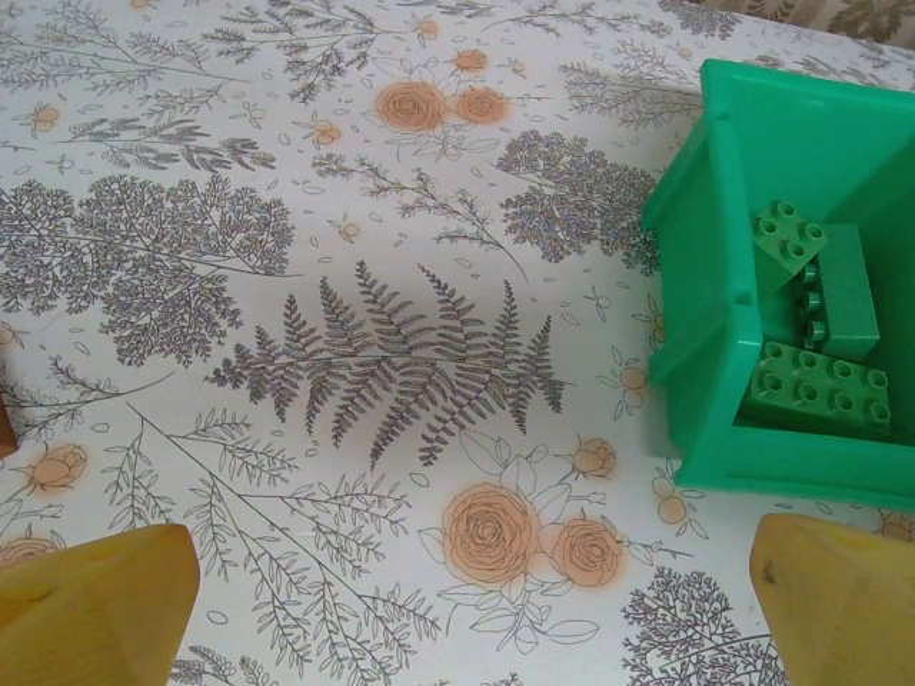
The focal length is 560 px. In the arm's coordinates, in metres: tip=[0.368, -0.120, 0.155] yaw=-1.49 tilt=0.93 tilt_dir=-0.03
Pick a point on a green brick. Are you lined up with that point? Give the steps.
Green brick: at (805, 392)
Spot straight below the gripper: (422, 593)
Gap right in the image ≈ 0.168 m
Gap up in the image ≈ 0.079 m
Image right, in the arm's axes = (cos(yaw), sin(yaw)) = (cos(-1.49), sin(-1.49)) = (0.081, -0.997)
Image up, in the arm's axes = (-sin(yaw), cos(yaw)) = (0.997, 0.081)
Move = gap right × image right + gap up × image up = 0.168 × (0.081, -0.997) + 0.079 × (0.997, 0.081) = (0.092, -0.161) m
New position = tip + move = (0.368, -0.120) + (0.092, -0.161) = (0.460, -0.281) m
Distance to move = √(0.092² + (-0.161)²) = 0.185 m
Lined up (within 0.02 m)? 0.185 ≥ 0.02, so no
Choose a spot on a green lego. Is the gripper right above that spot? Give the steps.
Green lego: at (834, 286)
Spot straight below the gripper: (422, 593)
Gap right in the image ≈ 0.189 m
Gap up in the image ≈ 0.128 m
Image right, in the arm's axes = (cos(yaw), sin(yaw)) = (cos(-1.49), sin(-1.49)) = (0.081, -0.997)
Image up, in the arm's axes = (-sin(yaw), cos(yaw)) = (0.997, 0.081)
Move = gap right × image right + gap up × image up = 0.189 × (0.081, -0.997) + 0.128 × (0.997, 0.081) = (0.143, -0.178) m
New position = tip + move = (0.368, -0.120) + (0.143, -0.178) = (0.511, -0.298) m
Distance to move = √(0.143² + (-0.178)²) = 0.228 m
Lined up (within 0.02 m)? 0.228 ≥ 0.02, so no
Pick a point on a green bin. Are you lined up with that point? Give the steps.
Green bin: at (824, 146)
Spot straight below the gripper: (422, 593)
Gap right in the image ≈ 0.188 m
Gap up in the image ≈ 0.194 m
Image right, in the arm's axes = (cos(yaw), sin(yaw)) = (cos(-1.49), sin(-1.49)) = (0.081, -0.997)
Image up, in the arm's axes = (-sin(yaw), cos(yaw)) = (0.997, 0.081)
Move = gap right × image right + gap up × image up = 0.188 × (0.081, -0.997) + 0.194 × (0.997, 0.081) = (0.209, -0.172) m
New position = tip + move = (0.368, -0.120) + (0.209, -0.172) = (0.577, -0.292) m
Distance to move = √(0.209² + (-0.172)²) = 0.271 m
Lined up (within 0.02 m)? 0.271 ≥ 0.02, so no
